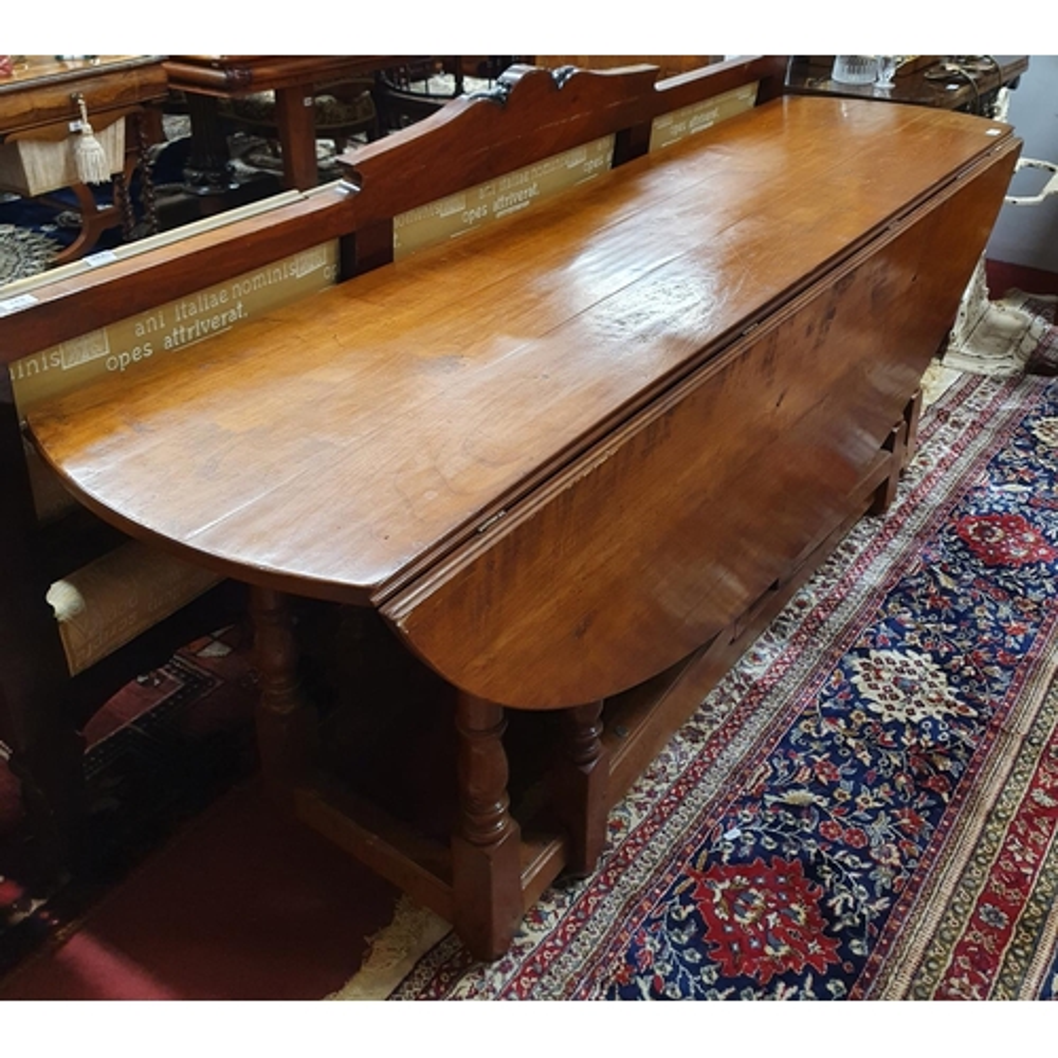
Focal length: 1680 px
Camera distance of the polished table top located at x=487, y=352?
2.74 m
